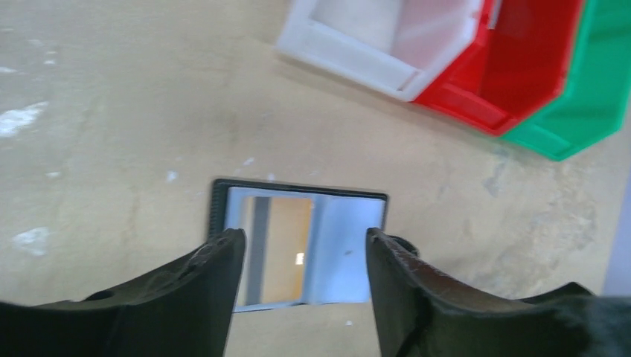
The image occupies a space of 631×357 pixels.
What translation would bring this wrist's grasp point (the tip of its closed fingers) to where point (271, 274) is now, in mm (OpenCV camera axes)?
(-30, 48, 103)

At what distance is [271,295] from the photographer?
255 mm

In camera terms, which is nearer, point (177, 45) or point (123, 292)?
point (123, 292)

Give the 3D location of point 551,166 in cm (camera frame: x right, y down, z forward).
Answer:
(31.1, -2.1, 42.5)

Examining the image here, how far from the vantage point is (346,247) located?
0.915 ft

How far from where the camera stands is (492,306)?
62 mm

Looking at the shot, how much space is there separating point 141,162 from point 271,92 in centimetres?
10.3

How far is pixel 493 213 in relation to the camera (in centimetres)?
38.3

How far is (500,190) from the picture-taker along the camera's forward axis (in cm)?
38.2

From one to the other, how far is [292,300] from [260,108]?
0.514 ft

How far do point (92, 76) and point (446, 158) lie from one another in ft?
1.008

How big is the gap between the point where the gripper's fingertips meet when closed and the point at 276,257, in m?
0.111

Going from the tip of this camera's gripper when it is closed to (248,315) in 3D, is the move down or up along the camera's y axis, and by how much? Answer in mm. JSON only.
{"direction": "down", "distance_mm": 84}

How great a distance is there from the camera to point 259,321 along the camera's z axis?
26.4 cm

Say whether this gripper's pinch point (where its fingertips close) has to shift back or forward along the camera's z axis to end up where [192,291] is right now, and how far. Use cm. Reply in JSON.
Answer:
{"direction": "back", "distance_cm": 6.5}

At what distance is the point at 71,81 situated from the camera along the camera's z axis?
18.7 cm

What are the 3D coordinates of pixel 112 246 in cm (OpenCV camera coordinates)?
(-13.7, 4.3, 20.8)

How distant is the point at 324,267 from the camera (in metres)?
0.273

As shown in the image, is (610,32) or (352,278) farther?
(610,32)

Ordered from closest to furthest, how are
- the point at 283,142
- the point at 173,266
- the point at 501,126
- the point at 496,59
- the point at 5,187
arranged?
the point at 173,266 < the point at 5,187 < the point at 283,142 < the point at 501,126 < the point at 496,59

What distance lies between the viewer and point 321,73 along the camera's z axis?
25.8cm

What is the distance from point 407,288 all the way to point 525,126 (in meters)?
0.299

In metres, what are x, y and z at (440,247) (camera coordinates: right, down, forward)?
(0.131, 0.072, 0.349)

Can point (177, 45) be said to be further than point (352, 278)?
No

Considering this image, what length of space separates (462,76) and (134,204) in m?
0.315

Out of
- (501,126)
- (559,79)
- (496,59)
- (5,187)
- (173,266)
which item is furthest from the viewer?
(496,59)

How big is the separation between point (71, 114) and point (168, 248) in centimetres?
10.3
